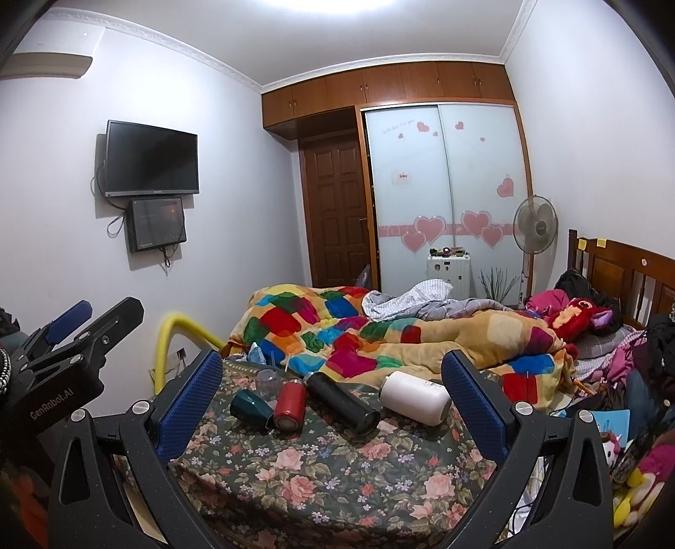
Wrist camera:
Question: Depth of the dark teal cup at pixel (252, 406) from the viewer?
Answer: Looks like 48.1 centimetres.

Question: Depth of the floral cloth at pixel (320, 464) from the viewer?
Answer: Looks like 38.4 centimetres.

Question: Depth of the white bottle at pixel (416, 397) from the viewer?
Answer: Looks like 43.4 centimetres.

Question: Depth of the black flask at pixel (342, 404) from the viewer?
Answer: Looks like 46.7 centimetres.

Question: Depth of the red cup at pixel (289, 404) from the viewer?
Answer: Looks like 48.6 centimetres.

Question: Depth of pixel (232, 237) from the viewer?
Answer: Looks like 201.2 centimetres.

